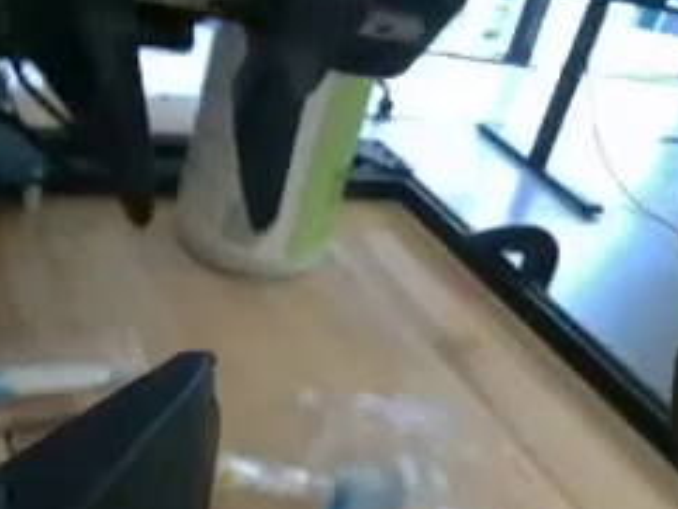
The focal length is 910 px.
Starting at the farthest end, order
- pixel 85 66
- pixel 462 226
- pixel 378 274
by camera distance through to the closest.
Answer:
1. pixel 462 226
2. pixel 378 274
3. pixel 85 66

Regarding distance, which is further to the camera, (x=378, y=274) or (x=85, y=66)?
(x=378, y=274)

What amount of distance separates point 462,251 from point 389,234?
5.9 cm

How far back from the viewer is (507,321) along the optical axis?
2.132 feet

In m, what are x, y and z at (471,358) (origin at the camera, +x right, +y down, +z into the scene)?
(0.087, 0.067, 0.596)

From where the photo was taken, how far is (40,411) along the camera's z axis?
446 mm

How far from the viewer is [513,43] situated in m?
4.019

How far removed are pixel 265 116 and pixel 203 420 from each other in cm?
18.1

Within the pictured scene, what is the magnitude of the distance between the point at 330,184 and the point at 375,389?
14.2 cm

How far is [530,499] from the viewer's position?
489mm

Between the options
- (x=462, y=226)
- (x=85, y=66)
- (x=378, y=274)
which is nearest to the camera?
(x=85, y=66)

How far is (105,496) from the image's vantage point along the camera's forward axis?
0.073 m

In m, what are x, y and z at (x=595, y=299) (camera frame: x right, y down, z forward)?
(0.749, 0.130, 2.635)

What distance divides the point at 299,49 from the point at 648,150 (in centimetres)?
407.5

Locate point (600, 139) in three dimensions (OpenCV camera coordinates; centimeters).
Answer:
(116.3, -51.2, 398.1)

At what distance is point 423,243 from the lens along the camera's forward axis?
725mm

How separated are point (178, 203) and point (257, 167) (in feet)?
1.211

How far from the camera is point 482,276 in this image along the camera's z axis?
69.5 cm

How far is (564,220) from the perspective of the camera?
3.099 m

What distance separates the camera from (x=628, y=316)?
2.606m

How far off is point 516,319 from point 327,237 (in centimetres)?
14.9
